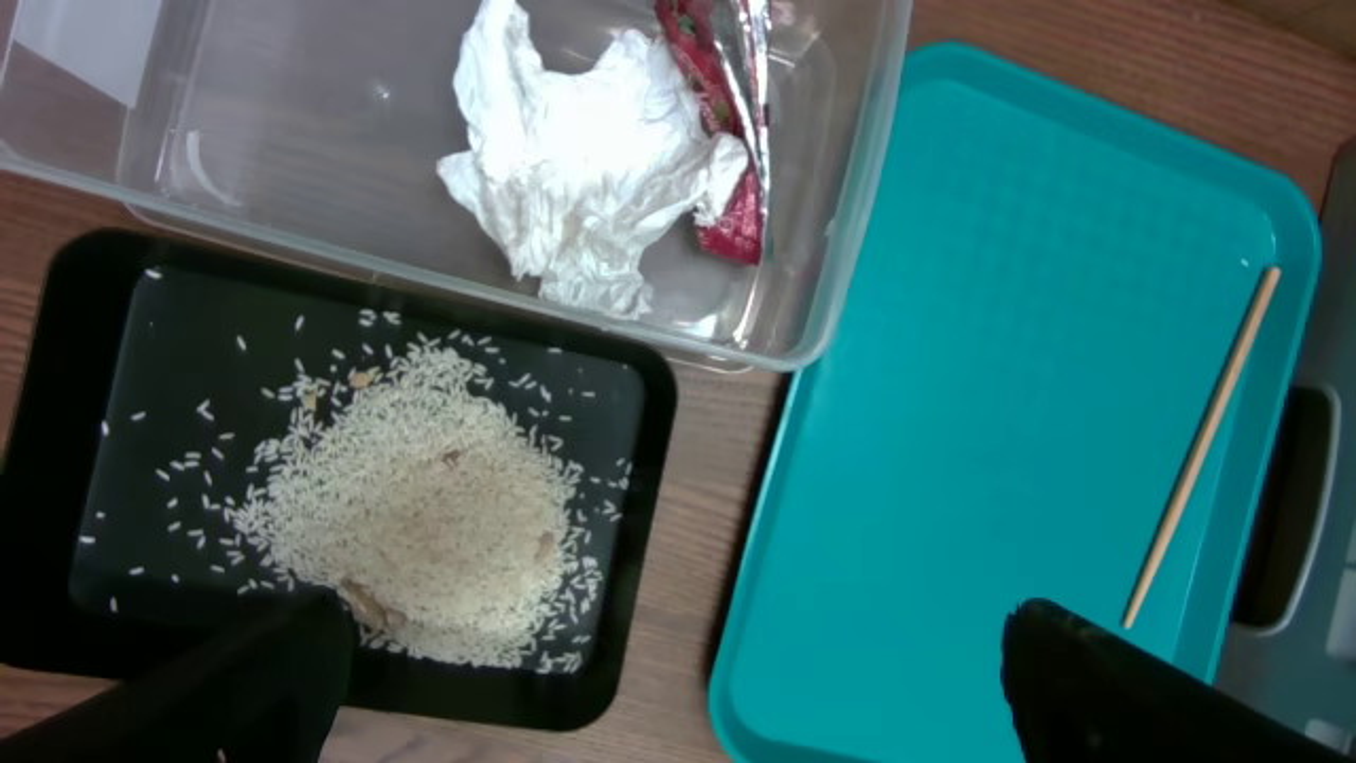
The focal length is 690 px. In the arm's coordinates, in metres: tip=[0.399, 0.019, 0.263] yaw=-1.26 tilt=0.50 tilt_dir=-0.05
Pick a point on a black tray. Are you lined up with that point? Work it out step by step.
Black tray: at (123, 327)
Where the gripper would land: (580, 451)
Offset right in the image ≈ -0.213 m
Offset up in the image ≈ 0.059 m
Image right, in the arm's axes = (cos(yaw), sin(yaw)) = (cos(-1.26), sin(-1.26)) = (0.306, -0.952)
Image up, in the arm's axes = (-sin(yaw), cos(yaw)) = (0.952, 0.306)
Move = offset right × image right + offset up × image up = -0.213 × (0.306, -0.952) + 0.059 × (0.952, 0.306) = (-0.009, 0.221) m
Target = tip + move = (0.399, 0.019) + (-0.009, 0.221) = (0.390, 0.240) m
Length of the move = √((-0.009)² + 0.221²) = 0.221 m
Lined up (within 0.02 m)? 0.221 ≥ 0.02, so no
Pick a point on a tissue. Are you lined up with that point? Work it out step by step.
Tissue: at (596, 162)
Where the gripper would land: (580, 451)
Offset right in the image ≈ 0.005 m
Offset up in the image ≈ 0.140 m
Image right, in the arm's axes = (cos(yaw), sin(yaw)) = (cos(-1.26), sin(-1.26)) = (0.306, -0.952)
Image up, in the arm's axes = (-sin(yaw), cos(yaw)) = (0.952, 0.306)
Move = offset right × image right + offset up × image up = 0.005 × (0.306, -0.952) + 0.140 × (0.952, 0.306) = (0.135, 0.038) m
Target = tip + move = (0.399, 0.019) + (0.135, 0.038) = (0.534, 0.057) m
Length of the move = √(0.135² + 0.038²) = 0.140 m
Lined up (within 0.02 m)? 0.140 ≥ 0.02, so no
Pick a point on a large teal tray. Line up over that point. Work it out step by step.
Large teal tray: at (996, 410)
Where the gripper would land: (580, 451)
Offset right in the image ≈ 0.239 m
Offset up in the image ≈ 0.022 m
Image right, in the arm's axes = (cos(yaw), sin(yaw)) = (cos(-1.26), sin(-1.26)) = (0.306, -0.952)
Image up, in the arm's axes = (-sin(yaw), cos(yaw)) = (0.952, 0.306)
Move = offset right × image right + offset up × image up = 0.239 × (0.306, -0.952) + 0.022 × (0.952, 0.306) = (0.094, -0.221) m
Target = tip + move = (0.399, 0.019) + (0.094, -0.221) = (0.493, -0.202) m
Length of the move = √(0.094² + (-0.221)²) = 0.240 m
Lined up before moving (within 0.02 m)? 0.240 ≥ 0.02, so no
